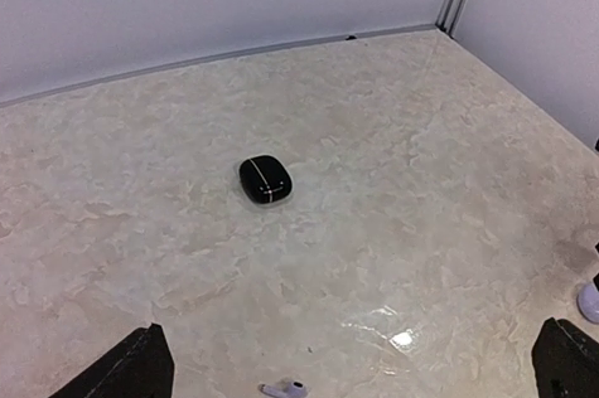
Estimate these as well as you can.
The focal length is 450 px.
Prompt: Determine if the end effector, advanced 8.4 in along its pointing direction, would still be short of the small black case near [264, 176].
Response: yes

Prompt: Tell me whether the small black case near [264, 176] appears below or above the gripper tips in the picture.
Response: above

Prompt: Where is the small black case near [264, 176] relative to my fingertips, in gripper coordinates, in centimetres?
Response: left 7.8 cm, down 13.6 cm and forward 30.1 cm

